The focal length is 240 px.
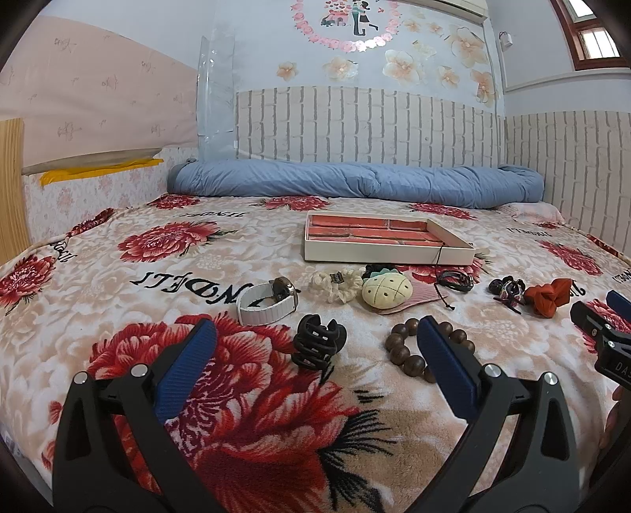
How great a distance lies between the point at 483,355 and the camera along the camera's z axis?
0.186 metres

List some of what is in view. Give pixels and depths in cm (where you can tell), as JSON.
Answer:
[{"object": "rolled blue quilt", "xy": [355, 183], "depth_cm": 100.3}, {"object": "wooden bead bracelet", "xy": [410, 347]}, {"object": "tray", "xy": [388, 254], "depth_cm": 39.8}, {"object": "flowered blanket", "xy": [118, 276], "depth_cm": 32.4}]

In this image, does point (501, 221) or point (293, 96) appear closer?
point (501, 221)

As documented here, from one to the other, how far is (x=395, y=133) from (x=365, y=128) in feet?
0.618

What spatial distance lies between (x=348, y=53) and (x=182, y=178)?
1.204 m

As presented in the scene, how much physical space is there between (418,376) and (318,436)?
3.97 inches

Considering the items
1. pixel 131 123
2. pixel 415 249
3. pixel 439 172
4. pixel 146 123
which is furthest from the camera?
pixel 439 172

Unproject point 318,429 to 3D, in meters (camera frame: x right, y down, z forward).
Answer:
(0.002, 0.120, 0.133)

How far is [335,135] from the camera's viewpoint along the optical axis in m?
1.326

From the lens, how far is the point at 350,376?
0.605ft

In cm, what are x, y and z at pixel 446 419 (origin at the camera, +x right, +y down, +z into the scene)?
(9.8, 12.5, 12.9)

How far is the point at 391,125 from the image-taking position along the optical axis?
1.273 metres

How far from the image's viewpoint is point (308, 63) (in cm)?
115.8

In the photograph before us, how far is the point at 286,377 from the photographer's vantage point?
7.08 inches

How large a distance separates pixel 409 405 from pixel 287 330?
0.467ft

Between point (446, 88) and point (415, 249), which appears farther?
point (446, 88)

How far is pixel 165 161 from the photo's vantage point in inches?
39.27

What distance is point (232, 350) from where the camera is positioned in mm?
207
